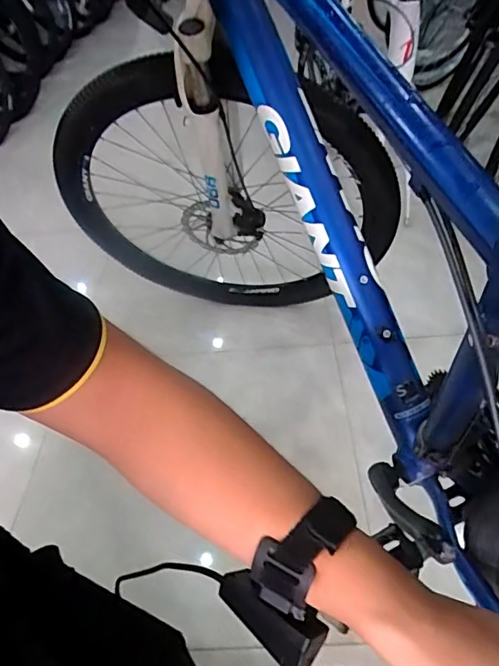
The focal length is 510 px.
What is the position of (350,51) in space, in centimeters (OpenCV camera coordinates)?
(7.8, -21.7, 39.5)

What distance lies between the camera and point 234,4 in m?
0.576

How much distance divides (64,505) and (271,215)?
663mm

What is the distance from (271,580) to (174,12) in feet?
2.317

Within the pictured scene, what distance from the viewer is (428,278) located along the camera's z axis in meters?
1.390

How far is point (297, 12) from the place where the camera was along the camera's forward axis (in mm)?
428

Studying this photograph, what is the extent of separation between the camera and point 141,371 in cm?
36.4

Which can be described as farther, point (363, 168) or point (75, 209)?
point (75, 209)

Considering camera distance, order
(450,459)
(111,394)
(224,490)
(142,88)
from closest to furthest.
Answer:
(224,490), (111,394), (450,459), (142,88)

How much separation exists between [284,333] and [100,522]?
0.608m

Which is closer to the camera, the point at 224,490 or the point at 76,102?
the point at 224,490

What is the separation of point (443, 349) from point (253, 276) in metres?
0.467

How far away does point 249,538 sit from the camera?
0.312 m

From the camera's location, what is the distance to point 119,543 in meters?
0.886

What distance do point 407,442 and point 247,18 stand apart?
51.2 cm

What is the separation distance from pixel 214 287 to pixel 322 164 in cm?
75.2

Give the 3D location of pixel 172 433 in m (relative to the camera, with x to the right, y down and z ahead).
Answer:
(-0.052, 0.068, 0.349)

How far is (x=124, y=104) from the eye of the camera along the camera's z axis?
31.29 inches

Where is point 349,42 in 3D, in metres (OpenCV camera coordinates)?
(0.077, -0.225, 0.398)

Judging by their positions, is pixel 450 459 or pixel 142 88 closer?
pixel 450 459

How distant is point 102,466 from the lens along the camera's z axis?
906 mm

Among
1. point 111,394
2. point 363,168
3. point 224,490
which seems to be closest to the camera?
point 224,490

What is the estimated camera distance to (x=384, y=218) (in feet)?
3.107
